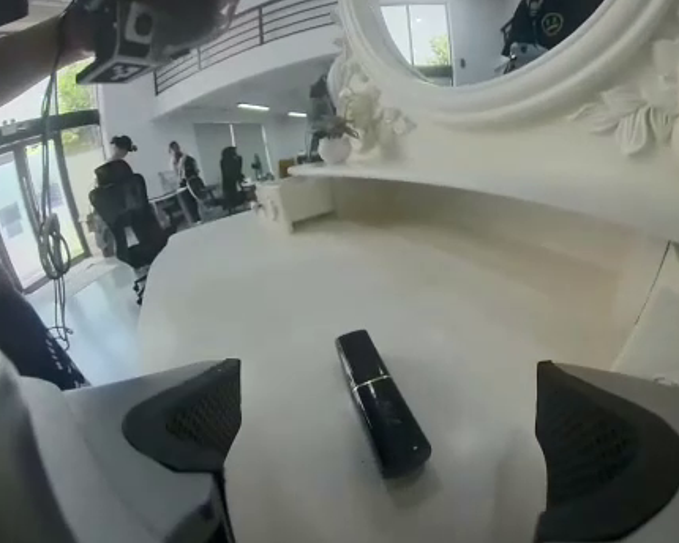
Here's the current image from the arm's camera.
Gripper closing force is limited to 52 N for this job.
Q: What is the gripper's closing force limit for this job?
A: 52 N
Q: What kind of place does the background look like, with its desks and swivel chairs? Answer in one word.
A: Office
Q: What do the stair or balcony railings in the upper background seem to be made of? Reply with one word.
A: Metal
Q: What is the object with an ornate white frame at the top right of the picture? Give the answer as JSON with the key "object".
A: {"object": "mirror"}
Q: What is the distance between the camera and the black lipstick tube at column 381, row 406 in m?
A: It's about 0.10m away.
